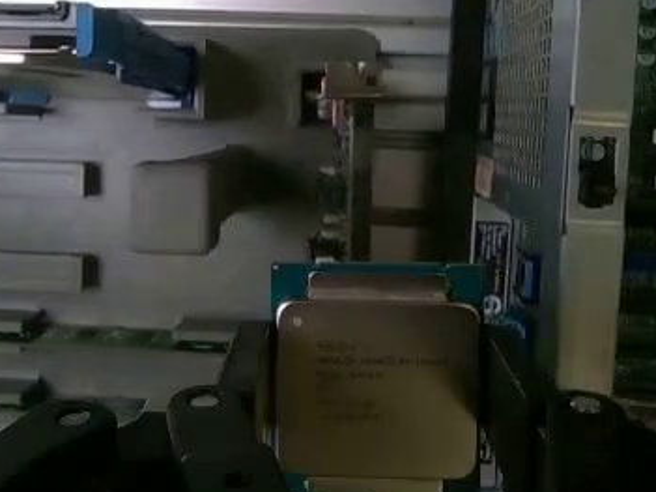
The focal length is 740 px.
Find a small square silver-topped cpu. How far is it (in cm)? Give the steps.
Location: (376, 380)
Endpoints: (375, 477), (378, 299)
Span in pixels = √((378 - 375)² + (477 - 299)²) = 178 px
True span ≈ 3.3 cm
Distance = focal length × true span / span in pixels = 740 × 3.3 / 178 = 13.7 cm
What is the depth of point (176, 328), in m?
0.362
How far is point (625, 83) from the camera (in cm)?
20.1
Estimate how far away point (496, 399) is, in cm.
13.0
